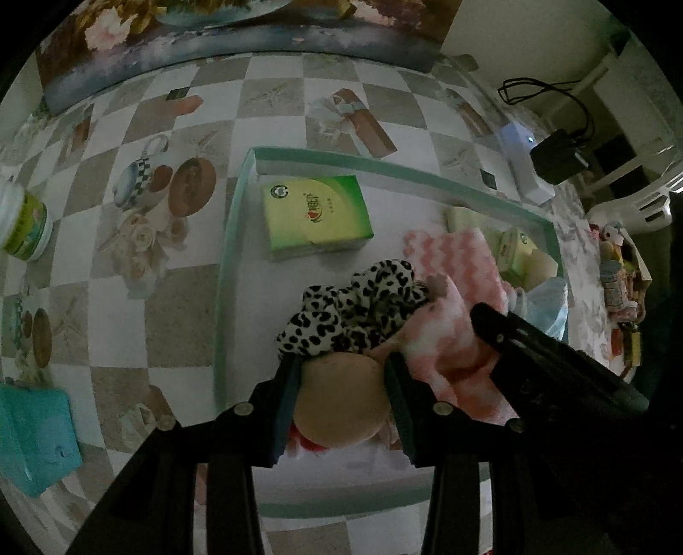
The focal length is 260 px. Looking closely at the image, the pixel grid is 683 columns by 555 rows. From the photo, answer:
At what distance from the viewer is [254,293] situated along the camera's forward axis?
159mm

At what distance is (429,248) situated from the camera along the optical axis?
0.612 feet

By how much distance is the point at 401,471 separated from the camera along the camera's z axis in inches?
6.30

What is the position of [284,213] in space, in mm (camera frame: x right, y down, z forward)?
(-33, -47, 147)

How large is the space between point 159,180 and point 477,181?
29.4 centimetres

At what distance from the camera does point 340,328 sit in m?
0.122

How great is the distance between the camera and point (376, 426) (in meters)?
0.111

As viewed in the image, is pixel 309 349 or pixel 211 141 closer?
pixel 309 349

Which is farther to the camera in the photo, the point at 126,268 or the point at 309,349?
the point at 126,268

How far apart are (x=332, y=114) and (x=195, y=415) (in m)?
0.267

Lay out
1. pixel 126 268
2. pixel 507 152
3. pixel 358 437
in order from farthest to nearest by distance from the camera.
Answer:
pixel 507 152
pixel 126 268
pixel 358 437

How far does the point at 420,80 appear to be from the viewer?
24.7 centimetres

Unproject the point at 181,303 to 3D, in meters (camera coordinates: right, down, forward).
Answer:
(-0.106, 0.007, 0.151)

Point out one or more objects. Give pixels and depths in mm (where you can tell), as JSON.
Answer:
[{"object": "leopard-print scrunchie", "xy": [354, 308], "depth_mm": 139}, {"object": "green-rimmed tray", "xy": [226, 239], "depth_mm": 136}, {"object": "teal box", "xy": [34, 440]}, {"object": "white bottle", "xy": [21, 226]}]

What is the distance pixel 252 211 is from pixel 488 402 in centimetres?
18.4

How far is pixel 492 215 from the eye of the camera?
0.694 feet

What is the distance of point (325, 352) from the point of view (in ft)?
0.400

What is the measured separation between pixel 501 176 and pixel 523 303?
172 millimetres
